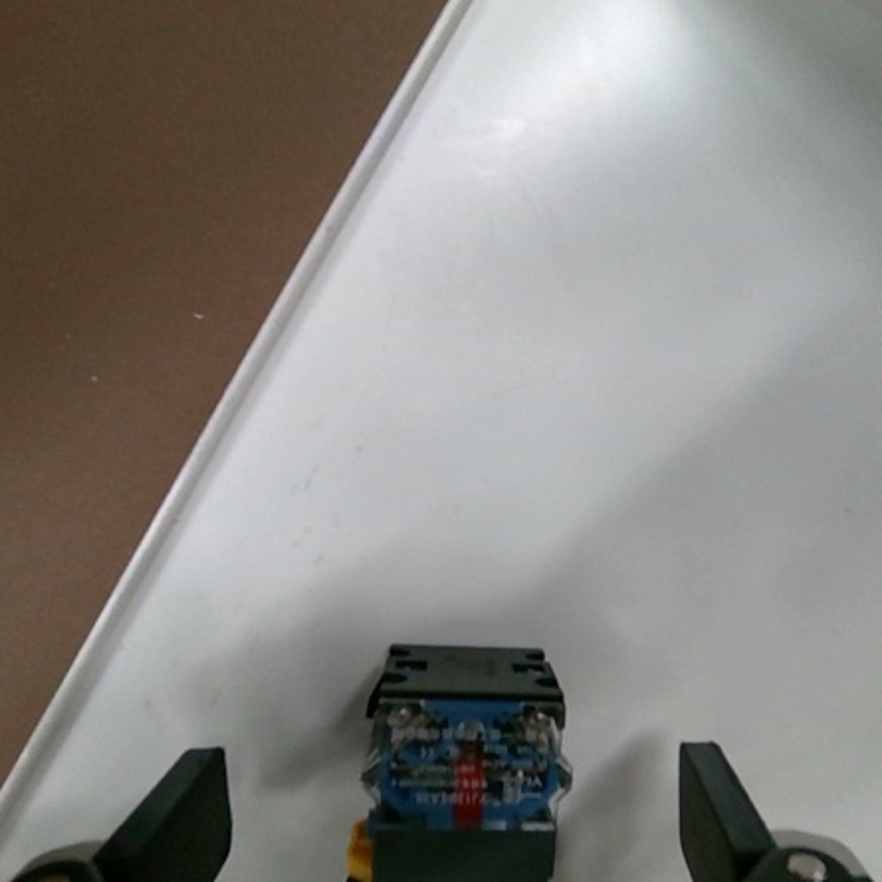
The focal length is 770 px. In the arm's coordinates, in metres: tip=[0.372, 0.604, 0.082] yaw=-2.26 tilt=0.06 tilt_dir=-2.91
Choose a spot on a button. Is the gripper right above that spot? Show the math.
Button: at (462, 779)
Where the gripper would land: (453, 758)
Error right in the image: about 0.002 m
Error up in the image: about 0.010 m (measured parallel to the ground, though from here the point appears below the landing spot)
Image right, in the arm's axes = (cos(yaw), sin(yaw)) = (cos(-2.26), sin(-2.26)) = (-0.636, -0.772)
Image up, in the arm's axes = (-sin(yaw), cos(yaw)) = (0.772, -0.636)
Move = error right * image right + error up * image up = 0.002 * (-0.636, -0.772) + 0.010 * (0.772, -0.636) = (0.006, -0.008) m
New position = tip + move = (0.372, 0.604) + (0.006, -0.008) = (0.378, 0.596) m
Distance to move = sqrt(0.006^2 + (-0.008)^2) = 0.010 m
Lined up (within 0.02 m)? 0.010 < 0.02, so yes
